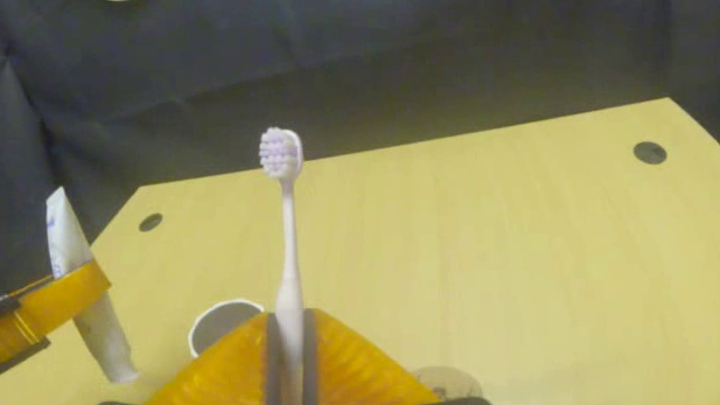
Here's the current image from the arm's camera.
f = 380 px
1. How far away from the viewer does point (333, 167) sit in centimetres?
68.3
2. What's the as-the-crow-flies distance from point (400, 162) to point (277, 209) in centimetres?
22.2
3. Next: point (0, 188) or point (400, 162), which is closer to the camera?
point (400, 162)
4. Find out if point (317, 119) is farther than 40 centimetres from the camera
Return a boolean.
true
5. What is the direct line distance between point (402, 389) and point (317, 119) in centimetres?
66.2
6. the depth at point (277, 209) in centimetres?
62.3
